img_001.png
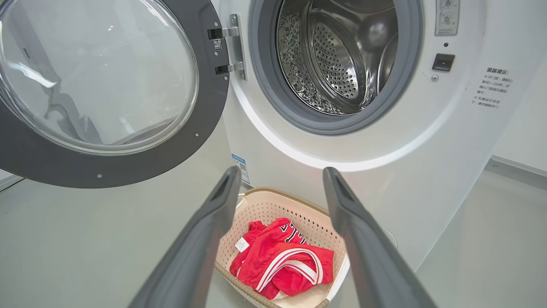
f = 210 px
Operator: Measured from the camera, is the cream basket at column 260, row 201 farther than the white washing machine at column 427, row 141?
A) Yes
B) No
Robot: A)
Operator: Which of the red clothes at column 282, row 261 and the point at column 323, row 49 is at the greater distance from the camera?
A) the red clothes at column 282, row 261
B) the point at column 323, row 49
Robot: B)
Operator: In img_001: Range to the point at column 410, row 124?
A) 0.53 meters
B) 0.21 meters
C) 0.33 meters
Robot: C)
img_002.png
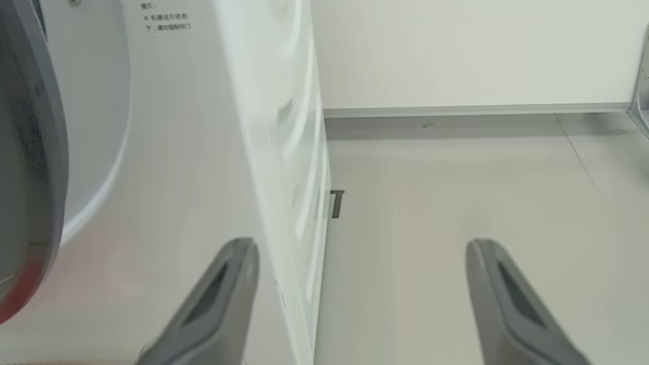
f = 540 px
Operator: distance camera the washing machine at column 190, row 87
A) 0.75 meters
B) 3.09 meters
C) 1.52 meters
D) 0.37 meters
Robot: D)
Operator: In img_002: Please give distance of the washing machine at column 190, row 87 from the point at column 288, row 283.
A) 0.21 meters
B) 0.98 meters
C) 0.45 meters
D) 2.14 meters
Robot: A)
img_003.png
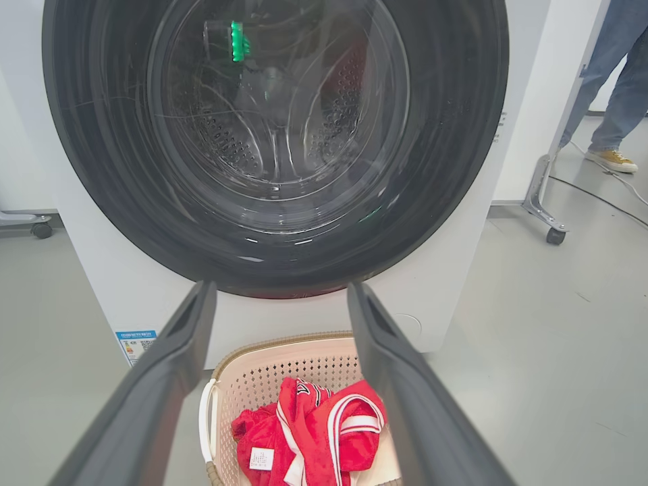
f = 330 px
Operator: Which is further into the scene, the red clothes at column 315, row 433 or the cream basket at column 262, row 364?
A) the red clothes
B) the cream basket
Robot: B)
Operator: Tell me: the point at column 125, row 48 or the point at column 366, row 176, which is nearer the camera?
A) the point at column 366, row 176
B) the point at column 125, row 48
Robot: B)
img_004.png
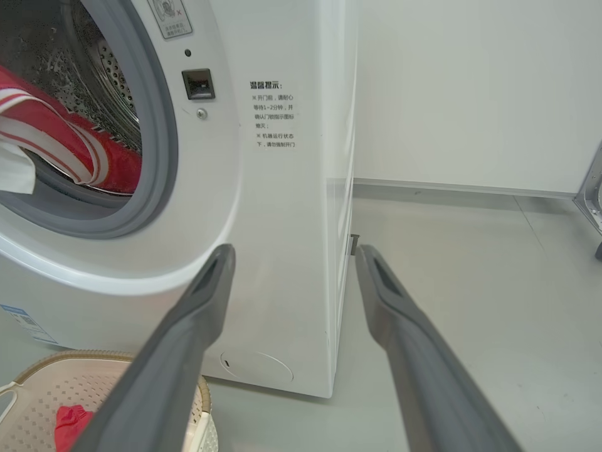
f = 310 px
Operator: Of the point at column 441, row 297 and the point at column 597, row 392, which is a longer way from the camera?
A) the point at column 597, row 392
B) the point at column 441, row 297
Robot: B)
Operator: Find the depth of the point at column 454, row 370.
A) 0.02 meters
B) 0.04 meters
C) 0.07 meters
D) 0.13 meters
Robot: C)
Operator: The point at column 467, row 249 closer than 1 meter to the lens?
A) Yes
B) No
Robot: A)
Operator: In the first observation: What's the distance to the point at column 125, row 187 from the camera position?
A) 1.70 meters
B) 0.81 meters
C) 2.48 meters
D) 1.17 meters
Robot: B)
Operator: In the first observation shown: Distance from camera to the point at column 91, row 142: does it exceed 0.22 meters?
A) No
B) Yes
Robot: B)
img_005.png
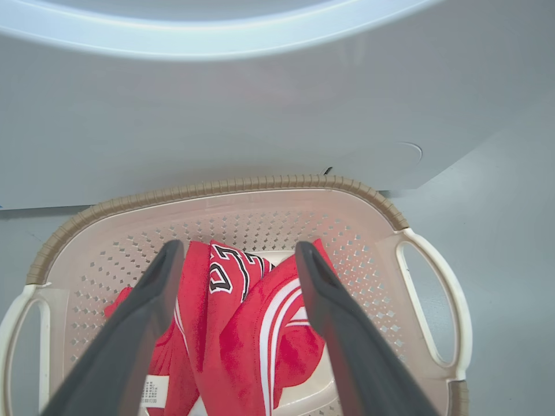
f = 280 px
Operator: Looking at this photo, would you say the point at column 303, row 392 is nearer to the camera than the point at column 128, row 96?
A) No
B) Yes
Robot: A)
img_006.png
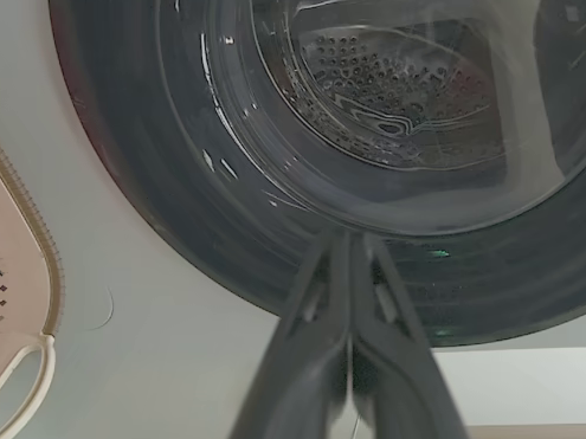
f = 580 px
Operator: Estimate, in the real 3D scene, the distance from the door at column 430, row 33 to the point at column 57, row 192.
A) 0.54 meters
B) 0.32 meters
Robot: B)
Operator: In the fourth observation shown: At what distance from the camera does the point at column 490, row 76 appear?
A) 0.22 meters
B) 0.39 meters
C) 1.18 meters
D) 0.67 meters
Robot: D)
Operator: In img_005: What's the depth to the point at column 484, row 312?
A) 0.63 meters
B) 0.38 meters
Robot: B)
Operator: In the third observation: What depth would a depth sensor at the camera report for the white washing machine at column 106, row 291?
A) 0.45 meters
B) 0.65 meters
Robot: A)
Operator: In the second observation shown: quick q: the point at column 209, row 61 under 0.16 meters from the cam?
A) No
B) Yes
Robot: A)
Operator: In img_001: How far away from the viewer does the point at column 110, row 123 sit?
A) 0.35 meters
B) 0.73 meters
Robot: A)
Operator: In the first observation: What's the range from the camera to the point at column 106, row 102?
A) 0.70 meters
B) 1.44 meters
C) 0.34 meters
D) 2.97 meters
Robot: C)
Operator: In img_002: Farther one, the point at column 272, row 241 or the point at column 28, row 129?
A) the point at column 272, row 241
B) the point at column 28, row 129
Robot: A)
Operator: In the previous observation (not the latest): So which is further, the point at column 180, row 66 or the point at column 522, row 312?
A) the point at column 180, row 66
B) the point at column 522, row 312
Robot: B)
